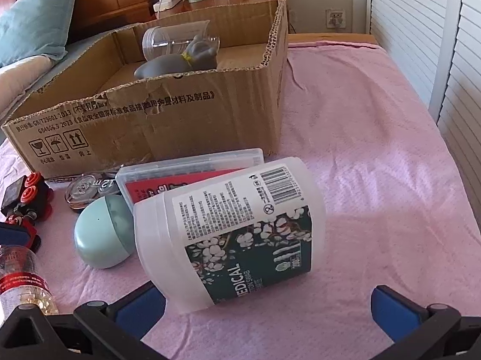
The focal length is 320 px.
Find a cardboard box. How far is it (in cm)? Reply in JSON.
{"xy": [95, 118], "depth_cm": 21.0}
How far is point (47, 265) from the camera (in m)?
0.202
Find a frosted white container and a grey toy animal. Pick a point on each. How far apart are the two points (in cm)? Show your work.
Frosted white container: at (216, 239), depth: about 13.1 cm
Grey toy animal: at (200, 54), depth: about 26.7 cm
Gap across the image: about 16.4 cm
Depth gap = 26.7 - 13.1 = 13.6 cm
Straight-line distance = sqrt(gap across the image^2 + depth gap^2) = sqrt(16.4^2 + 13.6^2) = 21.3 cm
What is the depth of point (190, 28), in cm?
34.3
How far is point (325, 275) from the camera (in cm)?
17.7
